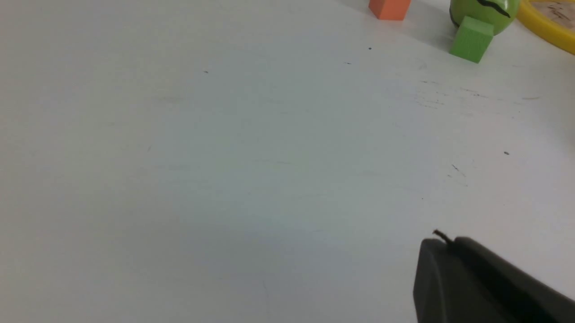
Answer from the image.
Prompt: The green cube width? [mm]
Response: About 39 millimetres.

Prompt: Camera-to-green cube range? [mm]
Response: I'd estimate 459 millimetres.

